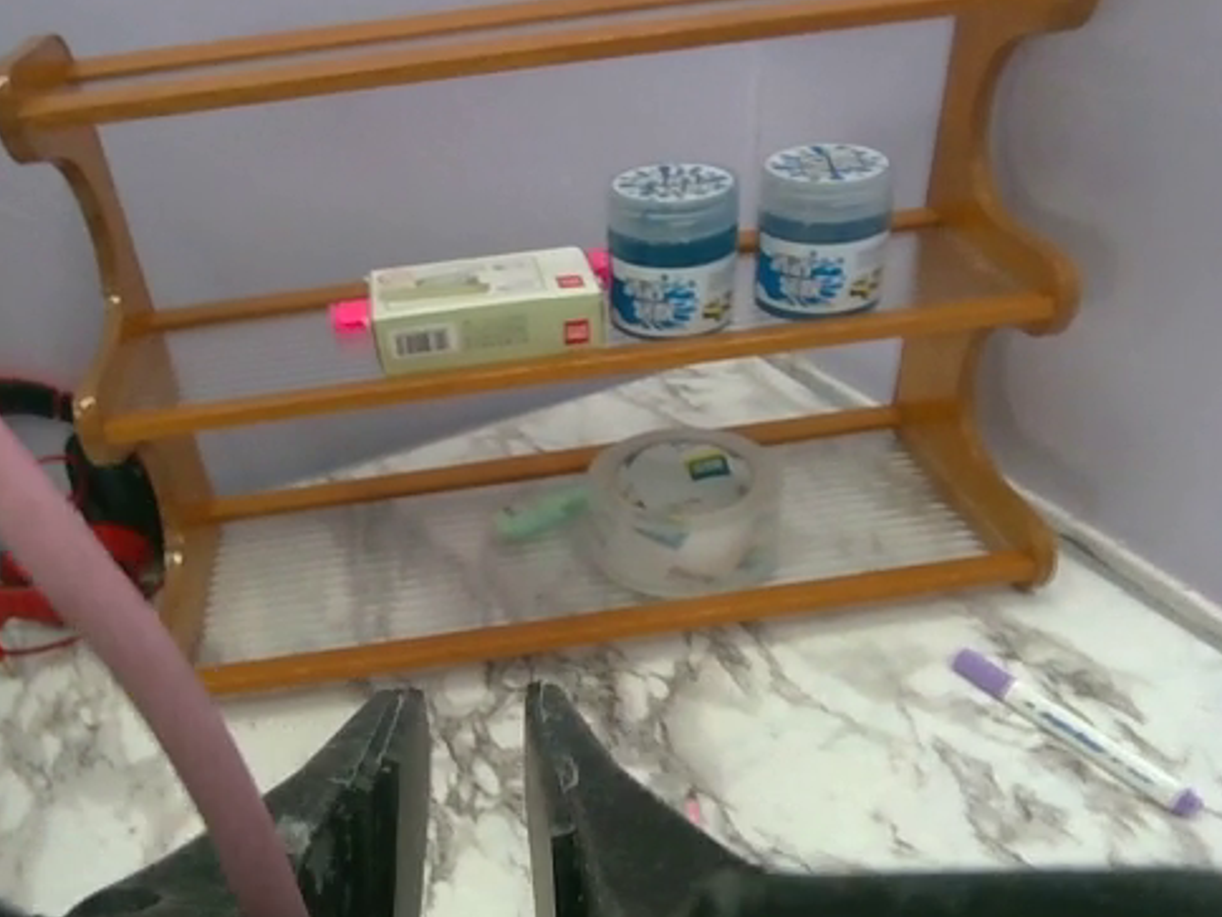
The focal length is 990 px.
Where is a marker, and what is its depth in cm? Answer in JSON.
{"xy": [1076, 726], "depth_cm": 46.4}
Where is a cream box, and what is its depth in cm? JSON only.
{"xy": [486, 306], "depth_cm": 47.6}
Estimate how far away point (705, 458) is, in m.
0.599
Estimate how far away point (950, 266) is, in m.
0.549
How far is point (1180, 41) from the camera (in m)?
0.454
